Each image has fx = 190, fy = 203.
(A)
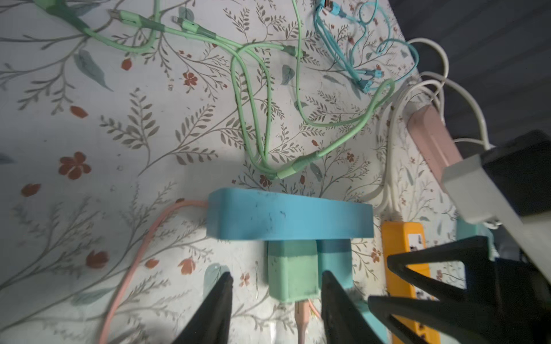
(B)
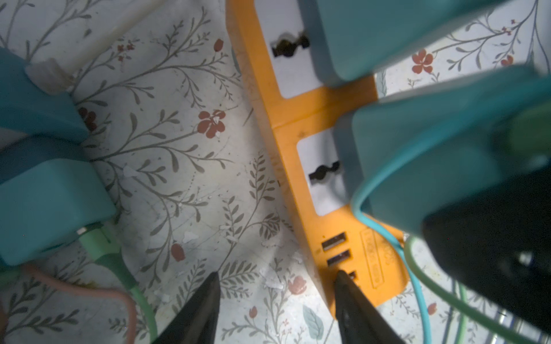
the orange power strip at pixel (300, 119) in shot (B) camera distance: 0.080 meters
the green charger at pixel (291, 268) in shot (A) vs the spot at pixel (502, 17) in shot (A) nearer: The green charger at pixel (291, 268) in shot (A)
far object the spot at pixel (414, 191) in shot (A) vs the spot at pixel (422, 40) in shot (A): The spot at pixel (422, 40) in shot (A)
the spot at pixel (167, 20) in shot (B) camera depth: 0.125 meters
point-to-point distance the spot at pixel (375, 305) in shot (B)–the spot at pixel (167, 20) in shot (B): 0.200 meters
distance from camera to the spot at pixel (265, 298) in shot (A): 0.174 meters
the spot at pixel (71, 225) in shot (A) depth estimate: 0.123 meters
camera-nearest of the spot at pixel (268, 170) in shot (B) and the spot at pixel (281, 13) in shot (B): The spot at pixel (281, 13) in shot (B)
